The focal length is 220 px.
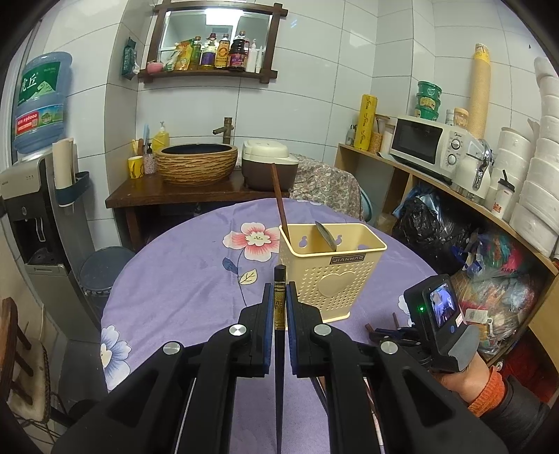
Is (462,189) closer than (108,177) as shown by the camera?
Yes

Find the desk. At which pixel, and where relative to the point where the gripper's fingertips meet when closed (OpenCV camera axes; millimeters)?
(182, 279), offset (-186, 52, 242)

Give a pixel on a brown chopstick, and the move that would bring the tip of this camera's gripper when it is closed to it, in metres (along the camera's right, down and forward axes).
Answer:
(280, 203), offset (0.000, -0.075, 0.144)

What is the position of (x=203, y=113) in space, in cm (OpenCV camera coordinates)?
(-42.5, -66.7, 99.5)

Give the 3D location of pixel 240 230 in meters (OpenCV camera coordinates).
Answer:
(-0.104, -0.011, 0.553)

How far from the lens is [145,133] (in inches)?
35.77

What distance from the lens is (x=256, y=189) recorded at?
0.853 meters

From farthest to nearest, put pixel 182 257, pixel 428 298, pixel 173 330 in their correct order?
pixel 182 257 > pixel 173 330 > pixel 428 298

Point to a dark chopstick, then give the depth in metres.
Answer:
[280,297], 0.118 metres

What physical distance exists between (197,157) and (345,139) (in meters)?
1.032

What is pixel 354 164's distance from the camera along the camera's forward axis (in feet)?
4.686

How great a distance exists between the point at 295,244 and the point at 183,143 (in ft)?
3.511

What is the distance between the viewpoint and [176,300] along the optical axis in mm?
327

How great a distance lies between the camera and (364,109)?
1.053 m

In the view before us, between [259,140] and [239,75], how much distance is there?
472 mm

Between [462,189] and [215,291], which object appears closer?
[215,291]

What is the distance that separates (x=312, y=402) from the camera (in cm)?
21.2

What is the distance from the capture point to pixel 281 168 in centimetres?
79.8

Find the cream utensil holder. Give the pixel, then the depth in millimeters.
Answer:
(332, 276), 268 millimeters

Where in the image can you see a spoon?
[327,236]

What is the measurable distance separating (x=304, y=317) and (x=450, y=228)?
89.7cm

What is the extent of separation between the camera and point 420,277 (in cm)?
45.8
